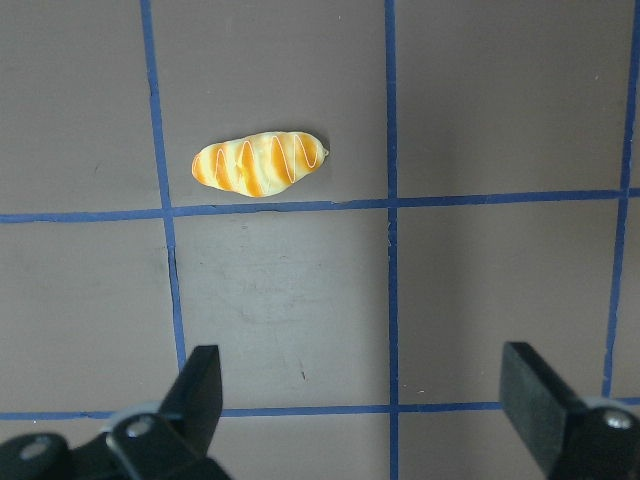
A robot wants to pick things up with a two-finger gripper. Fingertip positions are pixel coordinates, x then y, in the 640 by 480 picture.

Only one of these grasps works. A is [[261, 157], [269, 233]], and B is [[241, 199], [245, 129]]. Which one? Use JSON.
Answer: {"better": "B", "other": "finger_hits_object"}

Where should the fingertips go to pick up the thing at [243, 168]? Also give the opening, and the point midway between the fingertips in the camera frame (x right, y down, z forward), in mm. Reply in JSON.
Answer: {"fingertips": [[257, 123], [261, 204]], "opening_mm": 83, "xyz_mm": [-70, -76, 480]}

